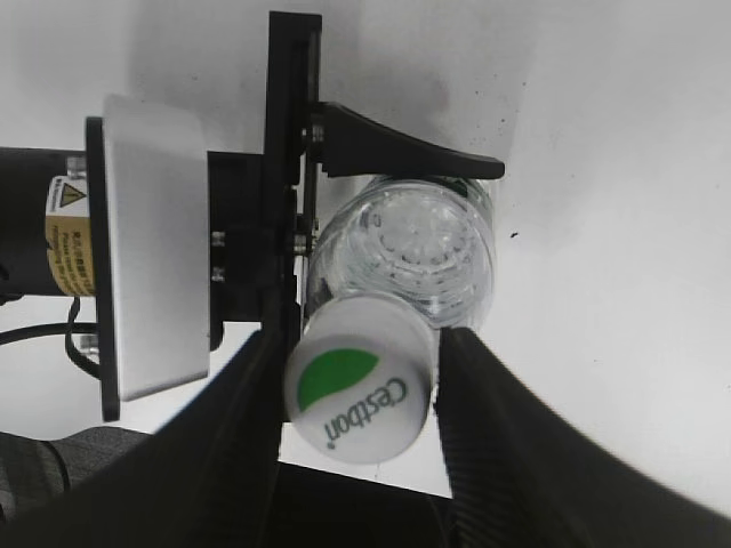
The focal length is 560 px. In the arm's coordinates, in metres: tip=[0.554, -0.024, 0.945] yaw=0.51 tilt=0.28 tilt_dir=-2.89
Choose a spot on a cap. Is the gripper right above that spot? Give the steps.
Cap: pixel (360, 394)
Where the gripper would land: (363, 370)
Error right in the picture ≈ 0.002 m
Error up in the picture ≈ 0.000 m
Picture right, in the arm's axes = (cos(yaw), sin(yaw)) = (cos(0.51), sin(0.51)) = (0.873, 0.488)
Picture up, in the arm's axes = (-sin(yaw), cos(yaw)) = (-0.488, 0.873)
Move = error right × picture right + error up × picture up = 0.002 × (0.873, 0.488) + 0.000 × (-0.488, 0.873) = (0.002, 0.001) m
New position = tip + move = (0.554, -0.024) + (0.002, 0.001) = (0.556, -0.023) m
Distance to move = √(0.002² + 0.001²) = 0.002 m
Lined up (within 0.02 m)? 0.002 < 0.02, so yes
